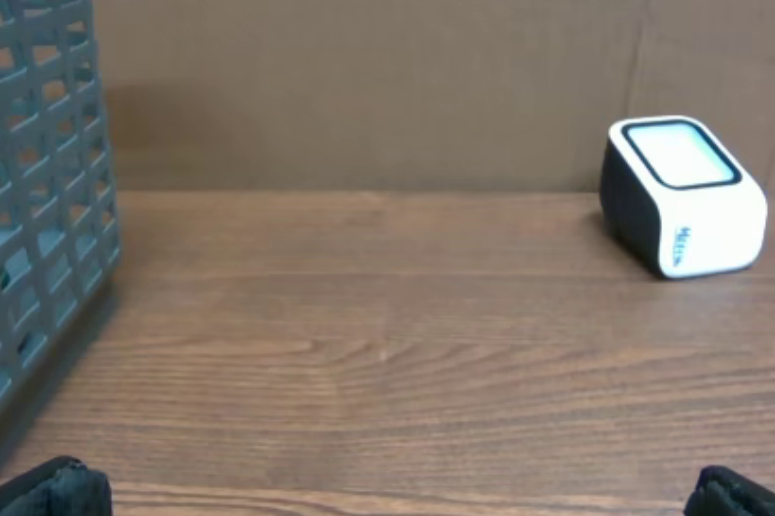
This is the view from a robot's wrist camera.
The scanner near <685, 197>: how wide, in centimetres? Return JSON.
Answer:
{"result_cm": 12.3}
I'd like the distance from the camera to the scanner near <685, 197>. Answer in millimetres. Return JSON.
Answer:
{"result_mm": 445}
